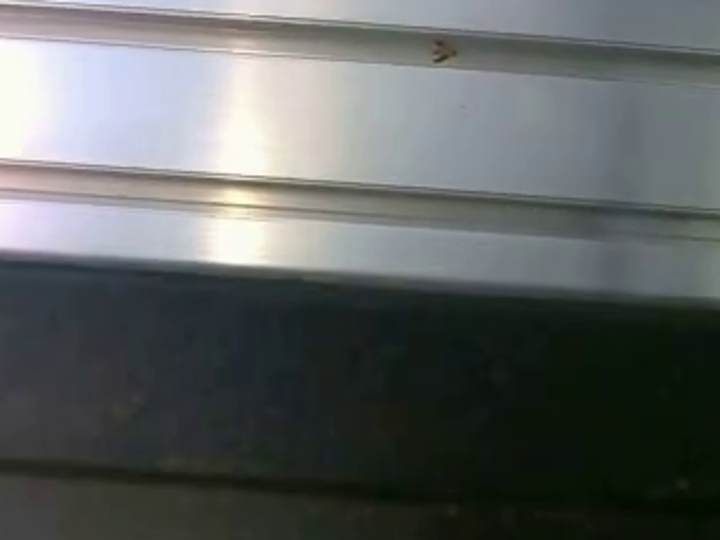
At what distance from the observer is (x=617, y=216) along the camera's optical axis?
8.30 inches

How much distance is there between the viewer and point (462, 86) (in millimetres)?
218

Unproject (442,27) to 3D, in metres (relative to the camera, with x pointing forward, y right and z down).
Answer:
(0.217, 0.021, -0.060)

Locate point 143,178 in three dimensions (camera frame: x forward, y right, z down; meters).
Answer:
(0.225, -0.053, -0.022)

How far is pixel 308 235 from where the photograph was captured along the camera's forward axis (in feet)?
0.719

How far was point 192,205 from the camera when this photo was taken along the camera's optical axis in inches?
8.79

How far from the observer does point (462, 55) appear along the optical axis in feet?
0.727

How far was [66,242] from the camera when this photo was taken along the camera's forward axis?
225 mm

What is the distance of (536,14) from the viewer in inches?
8.44

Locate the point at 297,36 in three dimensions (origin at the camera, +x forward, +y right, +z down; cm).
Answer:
(22.4, -1.5, -5.8)

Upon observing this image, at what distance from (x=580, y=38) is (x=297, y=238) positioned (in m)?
0.086

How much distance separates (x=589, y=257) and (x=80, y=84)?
133 millimetres

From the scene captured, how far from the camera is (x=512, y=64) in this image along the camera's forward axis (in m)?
0.218

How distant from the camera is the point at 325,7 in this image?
0.220m

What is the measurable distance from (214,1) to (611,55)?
0.099m

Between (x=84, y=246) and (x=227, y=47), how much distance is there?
0.199 feet

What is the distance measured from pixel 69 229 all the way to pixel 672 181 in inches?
5.89
